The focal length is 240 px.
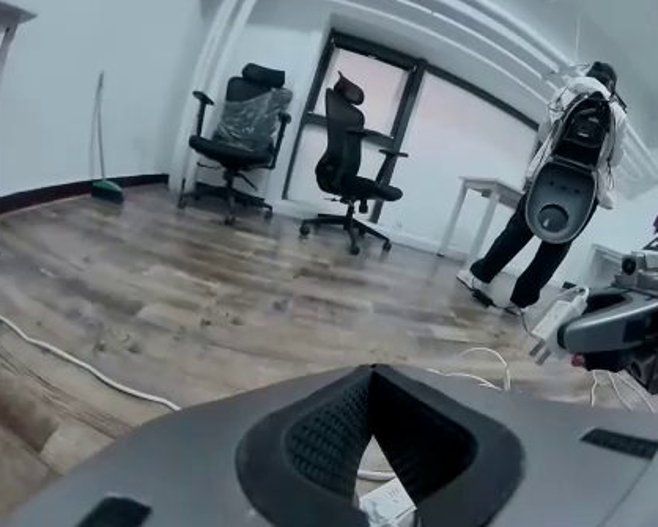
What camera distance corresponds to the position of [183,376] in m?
0.48

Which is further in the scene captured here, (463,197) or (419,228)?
(419,228)

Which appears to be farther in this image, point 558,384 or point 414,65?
point 414,65

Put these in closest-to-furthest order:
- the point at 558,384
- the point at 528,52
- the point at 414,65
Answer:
the point at 558,384
the point at 528,52
the point at 414,65

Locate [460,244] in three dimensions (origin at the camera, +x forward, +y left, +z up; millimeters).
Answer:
(2511, -1536, 213)

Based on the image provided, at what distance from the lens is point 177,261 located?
0.92 meters

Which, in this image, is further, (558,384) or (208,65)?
(208,65)

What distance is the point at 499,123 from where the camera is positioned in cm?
202.2

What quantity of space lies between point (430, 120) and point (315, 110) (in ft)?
3.92

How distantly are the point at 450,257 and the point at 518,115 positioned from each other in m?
1.97

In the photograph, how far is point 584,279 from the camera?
237.1 centimetres

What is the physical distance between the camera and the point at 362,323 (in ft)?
2.78

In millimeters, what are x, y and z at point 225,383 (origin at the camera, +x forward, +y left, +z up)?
(498, 235, -265)

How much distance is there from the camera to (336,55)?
1.90 meters

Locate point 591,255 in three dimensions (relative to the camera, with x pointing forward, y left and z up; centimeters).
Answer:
(223.5, -380.3, 5.4)

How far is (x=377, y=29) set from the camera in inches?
62.34

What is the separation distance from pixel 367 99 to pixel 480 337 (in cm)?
232.0

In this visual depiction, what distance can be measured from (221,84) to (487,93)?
2701 mm

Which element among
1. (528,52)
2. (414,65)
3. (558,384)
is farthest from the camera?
(414,65)

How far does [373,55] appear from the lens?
6.068 feet

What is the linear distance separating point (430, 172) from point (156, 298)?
250.0 centimetres

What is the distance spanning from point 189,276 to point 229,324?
0.31 m

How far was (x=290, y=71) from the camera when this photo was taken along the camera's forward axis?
173.1cm
